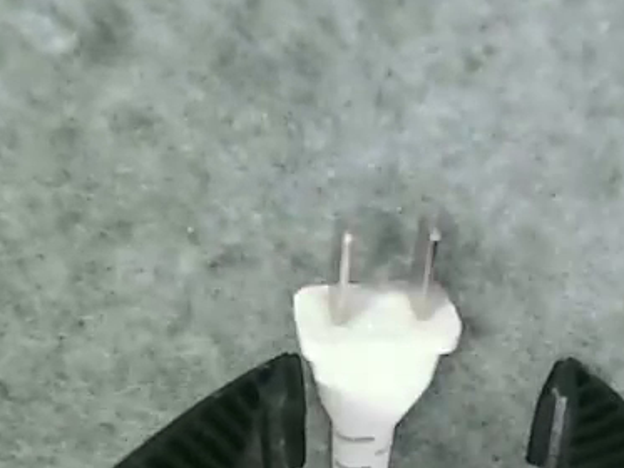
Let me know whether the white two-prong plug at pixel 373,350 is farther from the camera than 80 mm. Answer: Yes.
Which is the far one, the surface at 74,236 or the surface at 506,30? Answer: The surface at 74,236.
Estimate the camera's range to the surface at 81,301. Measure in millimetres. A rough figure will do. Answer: Approximately 140 mm.
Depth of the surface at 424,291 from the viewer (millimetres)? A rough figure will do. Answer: Approximately 127 mm.
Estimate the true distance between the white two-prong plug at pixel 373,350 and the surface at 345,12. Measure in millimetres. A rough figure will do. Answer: Approximately 54 mm.
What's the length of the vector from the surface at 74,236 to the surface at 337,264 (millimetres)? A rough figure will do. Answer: Approximately 46 mm.
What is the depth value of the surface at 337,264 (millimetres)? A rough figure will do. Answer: Approximately 130 mm.
